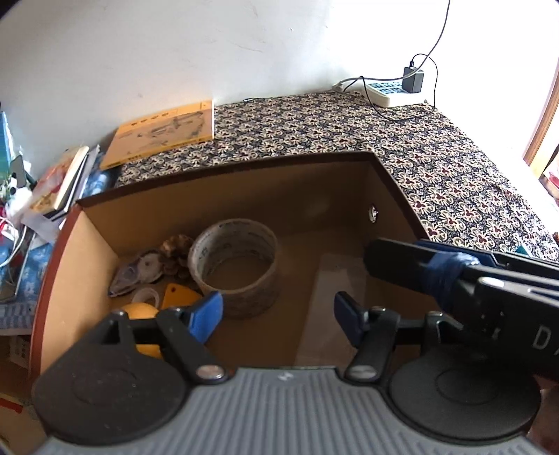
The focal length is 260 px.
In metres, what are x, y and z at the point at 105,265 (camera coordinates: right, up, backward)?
(-0.217, -0.039, -0.253)

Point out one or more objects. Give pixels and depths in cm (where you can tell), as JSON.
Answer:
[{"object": "power strip", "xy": [387, 90], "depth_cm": 53.2}, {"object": "tape roll", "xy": [237, 266], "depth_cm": 27.9}, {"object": "pine cone", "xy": [176, 249], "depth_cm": 25.1}, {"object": "correction tape dispenser", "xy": [140, 271], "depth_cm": 26.3}, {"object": "cardboard box", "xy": [244, 181], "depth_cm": 24.1}, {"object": "small clear ring", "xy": [146, 298]}]

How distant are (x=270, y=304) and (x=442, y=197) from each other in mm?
303

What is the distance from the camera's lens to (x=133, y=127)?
1.622 ft

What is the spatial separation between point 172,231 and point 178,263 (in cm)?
4.1

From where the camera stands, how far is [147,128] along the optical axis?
1.591 ft

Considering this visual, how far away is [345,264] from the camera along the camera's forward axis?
0.28 m

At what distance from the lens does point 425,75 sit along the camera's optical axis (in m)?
0.50

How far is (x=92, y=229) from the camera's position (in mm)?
231

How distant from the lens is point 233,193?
248 millimetres

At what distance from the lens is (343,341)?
0.23 metres

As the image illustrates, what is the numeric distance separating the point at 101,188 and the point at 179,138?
0.19 m

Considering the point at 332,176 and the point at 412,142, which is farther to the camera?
the point at 412,142

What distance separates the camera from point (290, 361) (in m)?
0.22

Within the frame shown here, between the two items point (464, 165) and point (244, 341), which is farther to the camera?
point (464, 165)

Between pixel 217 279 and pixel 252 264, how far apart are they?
0.04 metres

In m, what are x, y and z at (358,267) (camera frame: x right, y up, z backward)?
(0.075, -0.038, -0.273)

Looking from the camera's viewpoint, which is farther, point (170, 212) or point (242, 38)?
point (242, 38)
